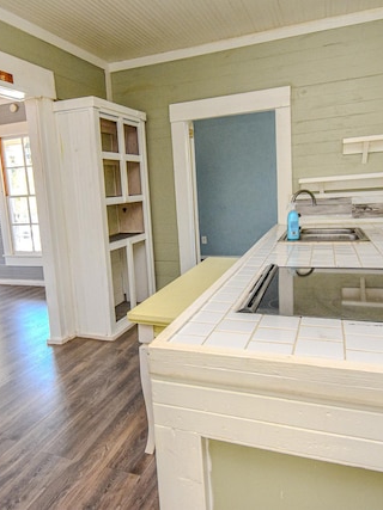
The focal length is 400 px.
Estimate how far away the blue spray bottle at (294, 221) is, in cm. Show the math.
Edges: (293, 201), (293, 241)
Physical size ≈ 24.3 cm
Size in pixels = 241 − 201 = 40 px
Distance = focal length × physical size ÷ size in pixels = 400 × 24.3 ÷ 40 = 243.0 cm
